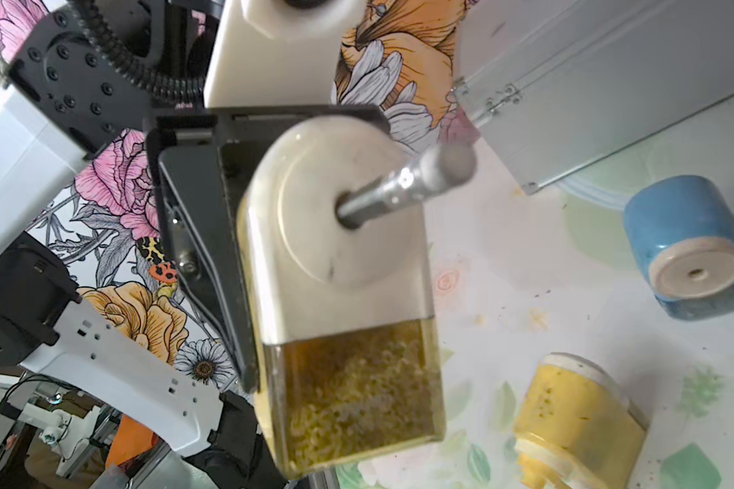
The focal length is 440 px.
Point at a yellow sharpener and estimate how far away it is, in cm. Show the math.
Pixel: (579, 430)
Endpoints: (522, 471), (621, 396)
Apparent size = sqrt((621 - 522)^2 + (471 - 396)^2) = 124 px
Real size: about 8.0 cm
Depth = focal length * real size / apparent size = 440 * 8.0 / 124 = 28.4 cm
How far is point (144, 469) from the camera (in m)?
0.938
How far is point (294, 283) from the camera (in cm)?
10.9
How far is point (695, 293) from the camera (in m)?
0.300
